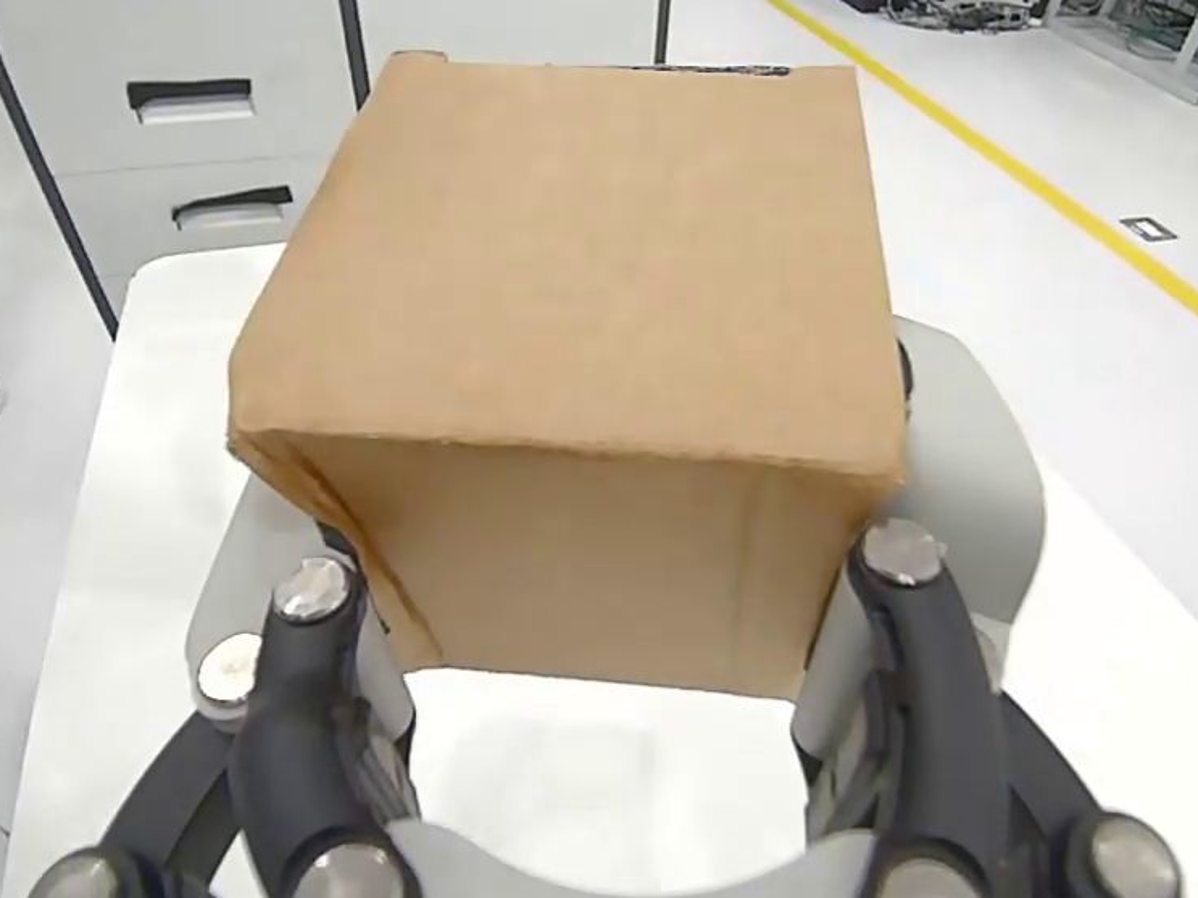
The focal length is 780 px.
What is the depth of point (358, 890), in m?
0.06
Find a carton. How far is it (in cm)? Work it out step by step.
Pixel: (571, 271)
Opposite edges: (229, 365), (903, 385)
Size in pixels = sqrt((903 - 229)^2 + (385 - 365)^2) = 674 px
Real size: about 8.0 cm
Depth = focal length * real size / size in pixels = 780 * 8.0 / 674 = 9.3 cm
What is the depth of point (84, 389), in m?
1.47
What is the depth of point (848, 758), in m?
0.09
